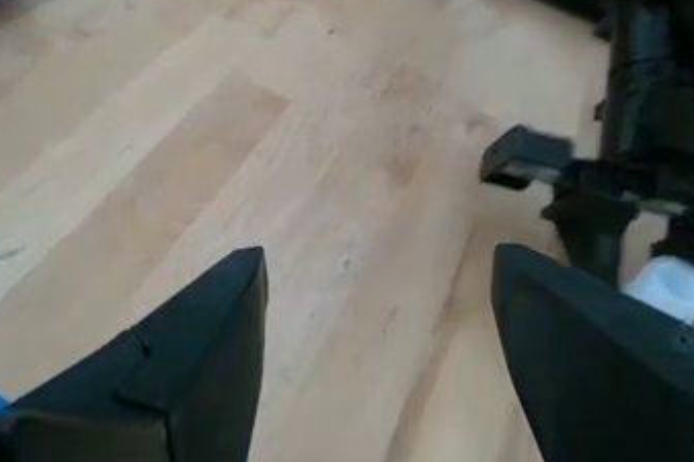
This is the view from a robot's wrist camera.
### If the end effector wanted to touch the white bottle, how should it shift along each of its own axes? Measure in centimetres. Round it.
right 17 cm, down 13 cm, forward 20 cm

